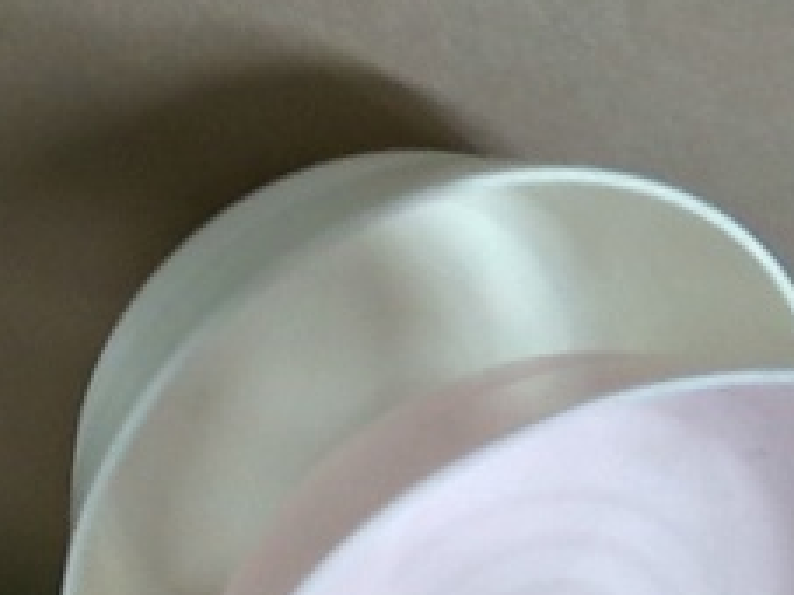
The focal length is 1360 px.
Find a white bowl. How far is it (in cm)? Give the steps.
Position in the image: (379, 278)
Edges: (68, 563), (677, 190)
Apparent span = √((677 − 68)² + (563 − 190)²) = 714 px
Real span ≈ 10.7 cm
Depth = focal length × real span ÷ apparent span = 1360 × 10.7 ÷ 714 = 20.4 cm
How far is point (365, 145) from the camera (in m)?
0.199
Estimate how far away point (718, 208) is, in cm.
22.6
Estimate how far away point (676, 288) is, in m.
0.214
